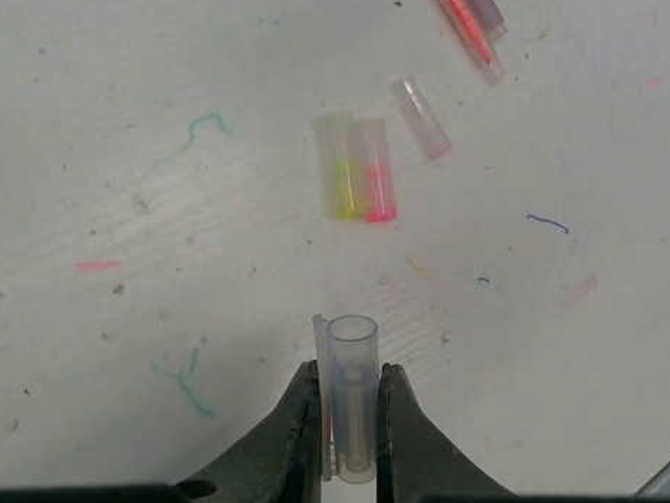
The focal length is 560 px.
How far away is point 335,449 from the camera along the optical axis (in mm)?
136

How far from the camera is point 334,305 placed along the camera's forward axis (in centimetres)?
21.0

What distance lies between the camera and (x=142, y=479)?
0.598 feet

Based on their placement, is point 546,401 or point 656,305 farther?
point 656,305

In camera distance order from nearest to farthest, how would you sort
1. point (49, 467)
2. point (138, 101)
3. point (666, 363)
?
point (49, 467), point (138, 101), point (666, 363)

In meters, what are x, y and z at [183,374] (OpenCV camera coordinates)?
(-0.050, 0.041, 0.191)

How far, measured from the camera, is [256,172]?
0.208m

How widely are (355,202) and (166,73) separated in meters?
0.080

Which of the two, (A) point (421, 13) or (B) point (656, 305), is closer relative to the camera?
(A) point (421, 13)

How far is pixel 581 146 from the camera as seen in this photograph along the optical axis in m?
0.259

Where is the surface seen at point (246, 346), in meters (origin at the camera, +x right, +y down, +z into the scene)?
(-0.031, 0.033, 0.198)

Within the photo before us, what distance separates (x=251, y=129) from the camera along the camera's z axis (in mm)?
209

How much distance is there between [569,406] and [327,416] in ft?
0.528

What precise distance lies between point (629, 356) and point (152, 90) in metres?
0.234

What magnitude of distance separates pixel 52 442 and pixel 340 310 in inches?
4.01

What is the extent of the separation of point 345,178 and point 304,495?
5.89 inches

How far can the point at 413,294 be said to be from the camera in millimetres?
221

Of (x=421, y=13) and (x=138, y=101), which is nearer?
(x=138, y=101)

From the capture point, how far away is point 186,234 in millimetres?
197

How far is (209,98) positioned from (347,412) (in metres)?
0.127

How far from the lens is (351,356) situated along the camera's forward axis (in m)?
0.136

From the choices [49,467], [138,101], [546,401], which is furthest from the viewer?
[546,401]

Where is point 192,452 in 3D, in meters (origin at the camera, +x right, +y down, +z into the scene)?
(-0.047, 0.067, 0.188)
